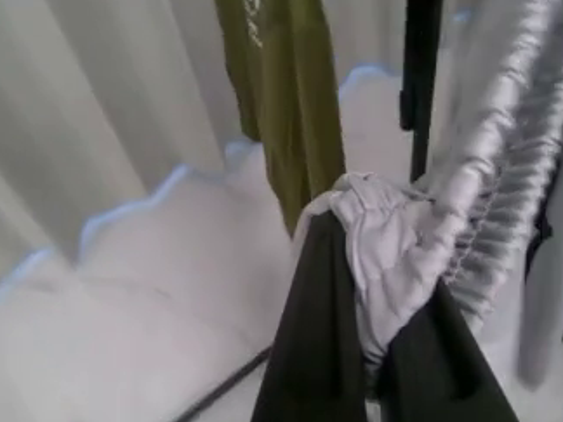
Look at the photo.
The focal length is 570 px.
How far is the spot at pixel (141, 205) from me, looking through this camera? (in centimetres) No need to be exact.
=> 145
Which is closer to the camera if you compare the spot at pixel (66, 172) and the spot at pixel (192, 381)?
=> spot at pixel (192, 381)
Please estimate how far the spot at pixel (192, 381) lies from the spot at pixel (259, 278). (in centimetres) No need to be exact.
=> 26
Camera-to-spot at pixel (216, 188) range? (in centimetres) No need to be exact.
=> 145
What's the distance from my viewpoint to the spot at pixel (6, 379)? (in centimetres) No need to be exact.
=> 118
I need to know if the spot at pixel (259, 278) is closer than 280 cm to the camera.
=> yes
Are the camera and the spot at pixel (25, 63) separated by more than 50 cm?
=> yes
